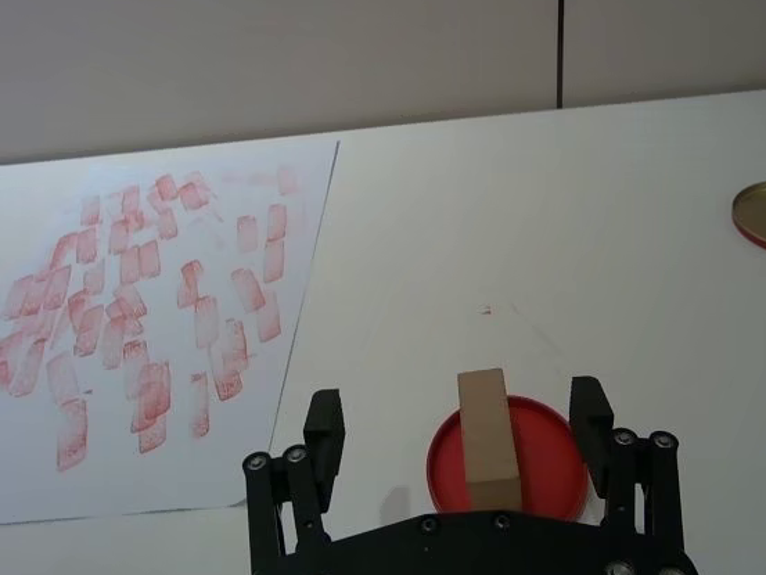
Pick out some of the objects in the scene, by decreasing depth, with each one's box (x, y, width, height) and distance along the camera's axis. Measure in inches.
1. white paper sheet: [0, 140, 337, 384], 11.8 in
2. red ink pad: [427, 396, 162, 124], 8.5 in
3. wooden block: [457, 369, 65, 142], 7.2 in

